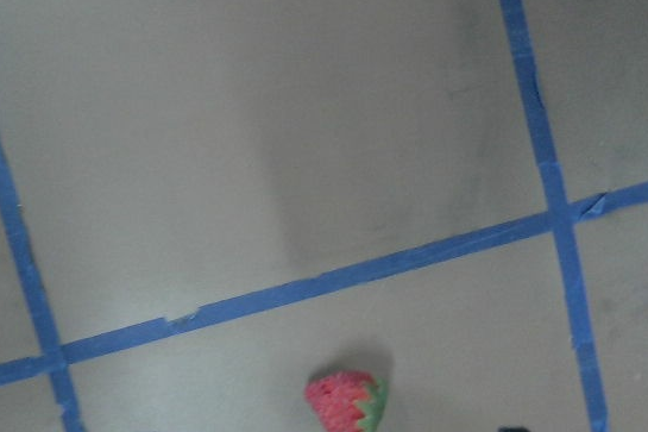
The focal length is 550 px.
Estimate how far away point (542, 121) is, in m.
0.254
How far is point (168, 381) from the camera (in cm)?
25.8
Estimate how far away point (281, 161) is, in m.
0.251
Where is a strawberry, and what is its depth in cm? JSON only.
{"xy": [346, 400], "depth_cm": 23.5}
